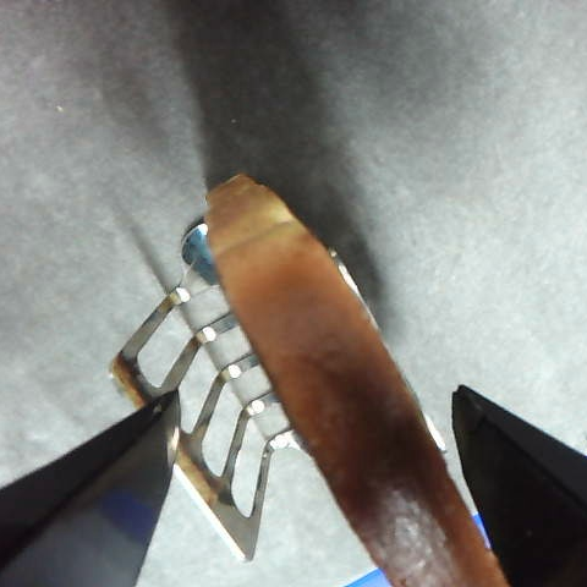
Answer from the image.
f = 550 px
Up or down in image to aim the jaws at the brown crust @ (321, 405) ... up
